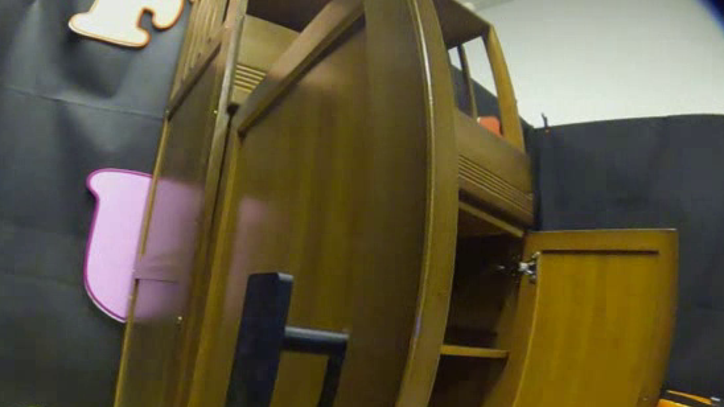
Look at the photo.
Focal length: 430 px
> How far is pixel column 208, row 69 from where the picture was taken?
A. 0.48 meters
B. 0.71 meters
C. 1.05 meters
A
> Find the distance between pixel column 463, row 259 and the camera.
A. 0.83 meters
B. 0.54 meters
A
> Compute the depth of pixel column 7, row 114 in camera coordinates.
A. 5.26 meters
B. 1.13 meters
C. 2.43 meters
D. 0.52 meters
D
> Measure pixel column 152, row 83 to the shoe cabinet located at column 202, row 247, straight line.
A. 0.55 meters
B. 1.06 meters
A
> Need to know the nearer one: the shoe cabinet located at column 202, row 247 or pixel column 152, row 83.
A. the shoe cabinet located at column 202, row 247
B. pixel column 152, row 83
A
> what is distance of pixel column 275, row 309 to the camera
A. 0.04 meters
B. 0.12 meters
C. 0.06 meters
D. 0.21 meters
B
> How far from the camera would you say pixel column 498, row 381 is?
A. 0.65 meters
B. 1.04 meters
A
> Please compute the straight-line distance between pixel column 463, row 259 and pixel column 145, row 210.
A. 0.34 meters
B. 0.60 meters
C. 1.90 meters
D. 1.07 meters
B
